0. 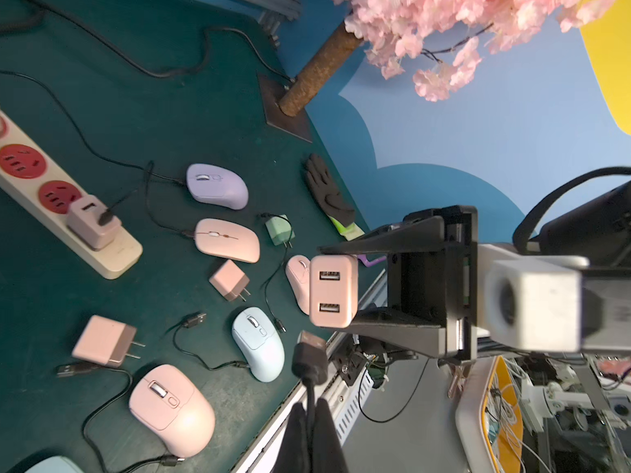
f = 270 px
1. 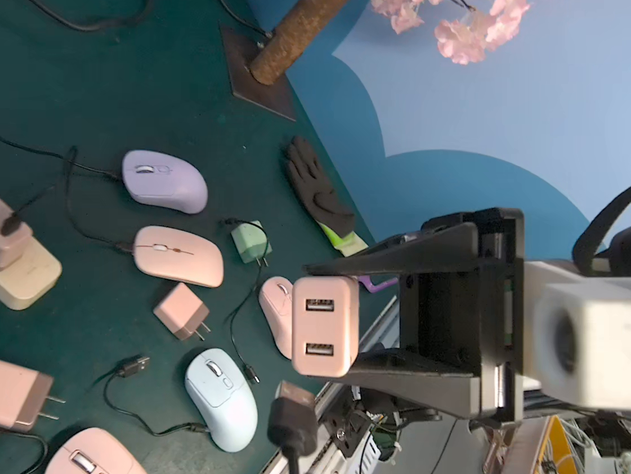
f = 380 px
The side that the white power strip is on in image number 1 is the left.
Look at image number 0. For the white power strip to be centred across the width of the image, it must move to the right.
